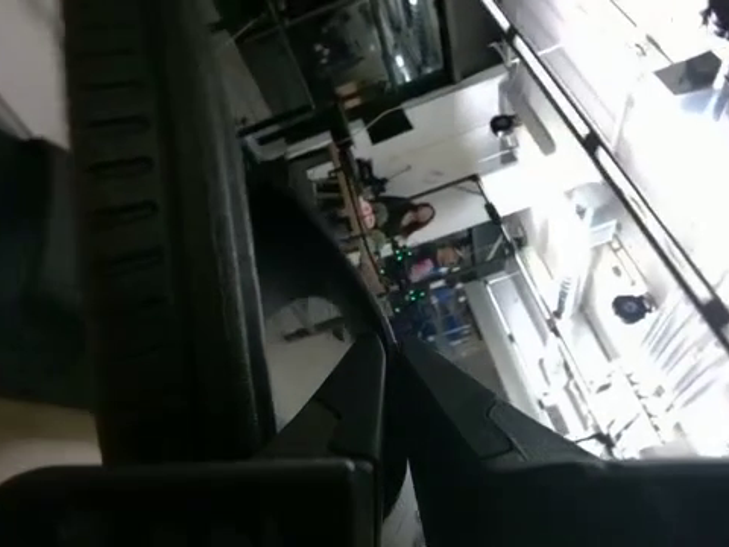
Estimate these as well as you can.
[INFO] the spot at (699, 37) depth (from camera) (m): 2.7
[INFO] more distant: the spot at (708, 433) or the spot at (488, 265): spot at (488, 265)
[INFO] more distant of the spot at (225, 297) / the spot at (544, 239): spot at (544, 239)
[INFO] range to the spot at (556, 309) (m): 4.9
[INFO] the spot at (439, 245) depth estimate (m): 4.7
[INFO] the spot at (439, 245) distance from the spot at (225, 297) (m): 4.7
